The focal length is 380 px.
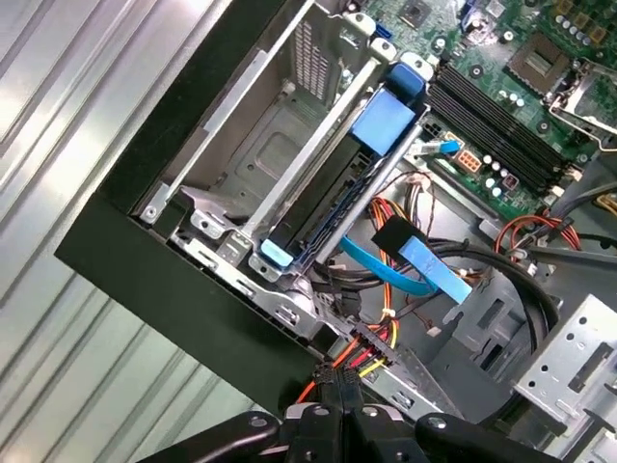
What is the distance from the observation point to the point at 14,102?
0.34 meters

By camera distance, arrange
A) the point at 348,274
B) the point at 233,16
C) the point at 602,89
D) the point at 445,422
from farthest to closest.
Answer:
the point at 602,89
the point at 348,274
the point at 233,16
the point at 445,422

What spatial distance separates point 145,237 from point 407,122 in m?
0.14

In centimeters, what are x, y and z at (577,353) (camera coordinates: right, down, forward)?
(13.5, 5.9, 18.9)

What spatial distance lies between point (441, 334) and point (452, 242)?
0.327ft

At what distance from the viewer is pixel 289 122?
0.34 meters

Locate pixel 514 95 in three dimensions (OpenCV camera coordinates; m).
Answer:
(0.173, -0.118, 0.316)

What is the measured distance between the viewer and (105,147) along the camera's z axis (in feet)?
1.12

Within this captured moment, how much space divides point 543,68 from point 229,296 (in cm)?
32.6

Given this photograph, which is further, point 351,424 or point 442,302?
point 442,302

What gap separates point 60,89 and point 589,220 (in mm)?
490

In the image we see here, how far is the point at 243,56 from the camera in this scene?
16.8cm

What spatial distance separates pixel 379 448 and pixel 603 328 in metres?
0.16

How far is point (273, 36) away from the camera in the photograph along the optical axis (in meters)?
0.17

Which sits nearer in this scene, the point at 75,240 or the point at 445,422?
the point at 445,422

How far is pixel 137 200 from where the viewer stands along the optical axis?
0.17 metres

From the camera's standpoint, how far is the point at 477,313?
292mm

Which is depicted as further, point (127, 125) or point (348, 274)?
point (127, 125)

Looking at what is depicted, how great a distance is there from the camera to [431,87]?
0.32m

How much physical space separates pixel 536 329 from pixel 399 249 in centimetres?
14.9

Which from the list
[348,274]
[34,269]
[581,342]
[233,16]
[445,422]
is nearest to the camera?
[445,422]

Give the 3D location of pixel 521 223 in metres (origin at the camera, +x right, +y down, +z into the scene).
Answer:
(0.176, -0.011, 0.313)

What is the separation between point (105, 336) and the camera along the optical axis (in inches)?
13.86
